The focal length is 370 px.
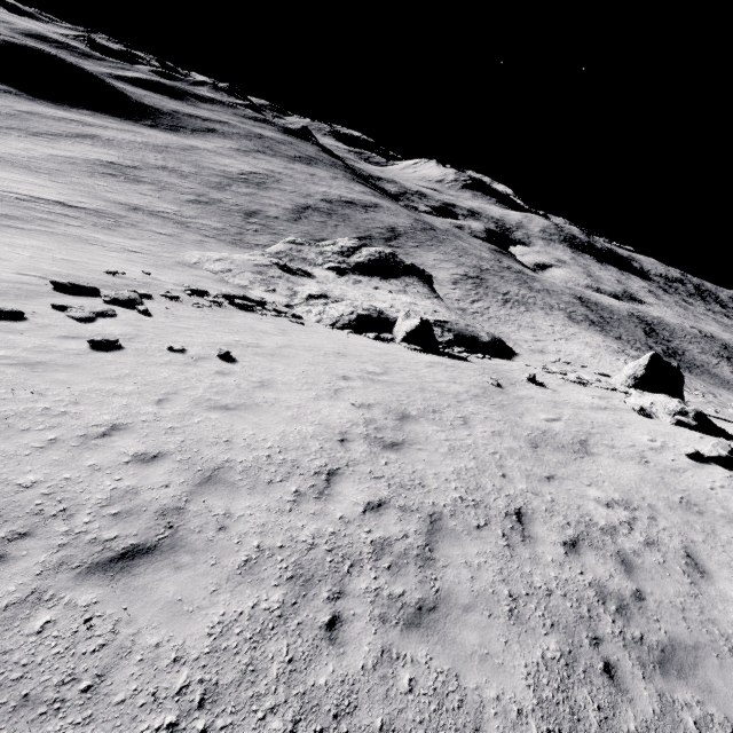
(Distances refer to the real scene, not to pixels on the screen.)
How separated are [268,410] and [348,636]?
533cm

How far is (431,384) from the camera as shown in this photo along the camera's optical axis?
14.1 m

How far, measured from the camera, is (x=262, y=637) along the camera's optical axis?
439cm

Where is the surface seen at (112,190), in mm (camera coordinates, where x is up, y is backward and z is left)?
(21136, -44062, 30500)

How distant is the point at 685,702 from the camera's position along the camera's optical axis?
17.2 ft

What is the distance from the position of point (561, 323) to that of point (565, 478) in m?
53.9

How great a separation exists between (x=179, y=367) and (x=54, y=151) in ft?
226

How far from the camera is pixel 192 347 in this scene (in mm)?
11422

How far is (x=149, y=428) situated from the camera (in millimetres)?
7043

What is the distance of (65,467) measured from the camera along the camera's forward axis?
5668 millimetres

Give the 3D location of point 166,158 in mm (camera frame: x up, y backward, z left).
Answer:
(40944, -72188, 39365)

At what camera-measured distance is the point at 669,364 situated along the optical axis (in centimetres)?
2097

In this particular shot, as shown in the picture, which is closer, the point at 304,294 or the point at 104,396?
the point at 104,396

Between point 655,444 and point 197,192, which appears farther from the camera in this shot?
point 197,192

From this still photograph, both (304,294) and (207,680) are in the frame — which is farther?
(304,294)

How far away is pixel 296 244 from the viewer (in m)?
41.7

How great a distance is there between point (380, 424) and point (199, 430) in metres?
4.55

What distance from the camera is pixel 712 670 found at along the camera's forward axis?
582 cm

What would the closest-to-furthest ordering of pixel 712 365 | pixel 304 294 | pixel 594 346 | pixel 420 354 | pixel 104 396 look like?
pixel 104 396
pixel 420 354
pixel 304 294
pixel 594 346
pixel 712 365

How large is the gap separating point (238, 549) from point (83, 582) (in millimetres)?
1791

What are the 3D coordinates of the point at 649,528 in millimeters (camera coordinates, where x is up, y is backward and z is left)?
(-3852, -8711, -6737)

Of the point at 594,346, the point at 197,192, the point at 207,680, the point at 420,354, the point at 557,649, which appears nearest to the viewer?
the point at 207,680

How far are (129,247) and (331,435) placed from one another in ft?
85.2
